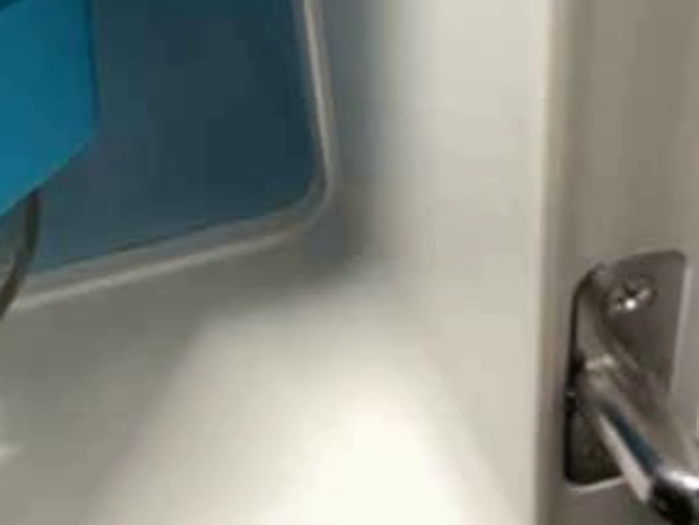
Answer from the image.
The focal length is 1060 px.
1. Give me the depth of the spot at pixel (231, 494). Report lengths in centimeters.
15.7 cm from the camera.
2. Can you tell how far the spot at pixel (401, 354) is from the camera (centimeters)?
Depth: 16.9 cm.
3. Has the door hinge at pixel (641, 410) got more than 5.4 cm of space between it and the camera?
Yes
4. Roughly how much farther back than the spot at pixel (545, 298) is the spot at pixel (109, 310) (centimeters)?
The spot at pixel (109, 310) is farther by 7.0 cm.
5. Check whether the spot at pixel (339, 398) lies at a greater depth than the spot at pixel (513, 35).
Yes
